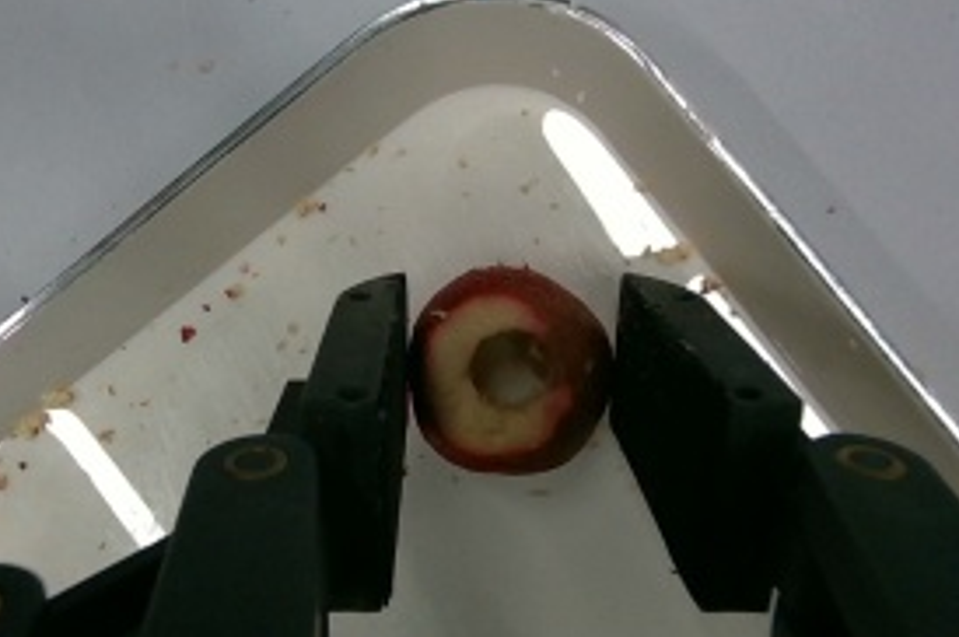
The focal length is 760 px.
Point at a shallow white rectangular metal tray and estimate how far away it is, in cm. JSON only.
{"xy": [488, 138], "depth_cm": 12.2}
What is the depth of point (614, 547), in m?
0.115
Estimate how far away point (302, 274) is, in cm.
12.6
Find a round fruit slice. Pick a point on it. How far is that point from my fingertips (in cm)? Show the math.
Where the fingertips would meet: at (506, 326), depth ≈ 11.2 cm
Round fruit slice: at (512, 351), depth ≈ 8.5 cm
Ahead = object depth − fingertip depth = 8.5 − 11.2 = -2.7 cm
Right of the fingertips ≈ -0.1 cm
Down from the fingertips ≈ 0.1 cm
Total distance = √(ahead² + right² + down²) = √((-2.7)² + (-0.1)² + 0.1²) = 2.7 cm
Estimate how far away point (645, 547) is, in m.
0.114
